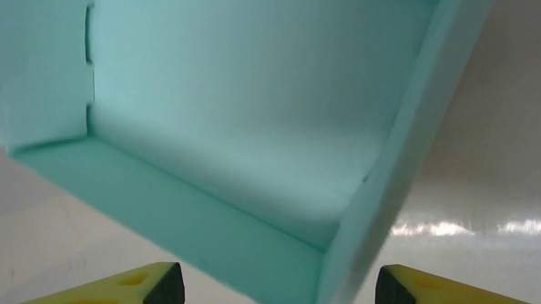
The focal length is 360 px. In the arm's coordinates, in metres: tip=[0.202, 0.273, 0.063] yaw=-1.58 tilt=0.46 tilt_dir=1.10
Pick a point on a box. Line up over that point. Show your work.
Box: pixel (239, 94)
Where the gripper would land: (331, 211)
Offset right in the image ≈ -0.039 m
Offset up in the image ≈ 0.043 m
Image right, in the arm's axes = (cos(yaw), sin(yaw)) = (cos(-1.58), sin(-1.58)) = (-0.009, -1.000)
Image up, in the arm's axes = (-sin(yaw), cos(yaw)) = (1.000, -0.009)
Move = offset right × image right + offset up × image up = -0.039 × (-0.009, -1.000) + 0.043 × (1.000, -0.009) = (0.043, 0.039) m
New position = tip + move = (0.202, 0.273) + (0.043, 0.039) = (0.245, 0.312) m
Length of the move = √(0.043² + 0.039²) = 0.058 m
Lined up before the move (within 0.02 m)? 0.058 ≥ 0.02, so no
